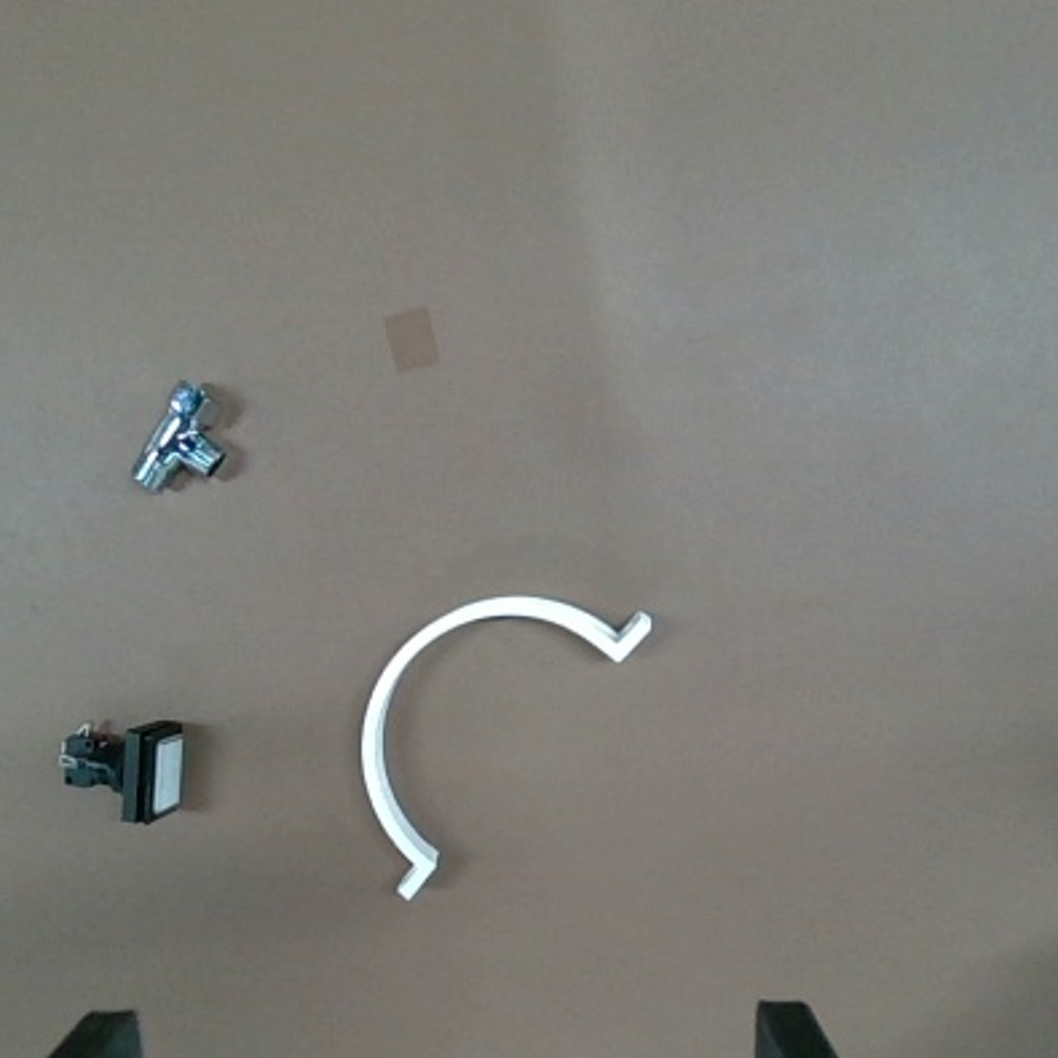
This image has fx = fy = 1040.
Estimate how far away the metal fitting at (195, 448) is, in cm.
53.4
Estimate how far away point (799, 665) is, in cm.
55.4
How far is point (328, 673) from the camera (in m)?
0.561
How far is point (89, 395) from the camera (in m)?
0.547
